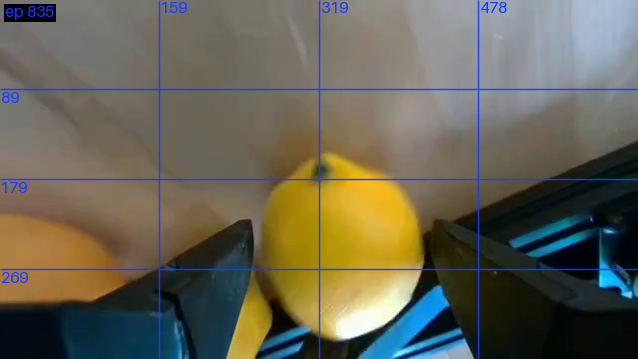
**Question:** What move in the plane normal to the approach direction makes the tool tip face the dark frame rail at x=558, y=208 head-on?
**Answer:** right by 83mm, up by 0mm

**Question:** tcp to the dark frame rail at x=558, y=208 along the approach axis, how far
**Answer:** 18mm

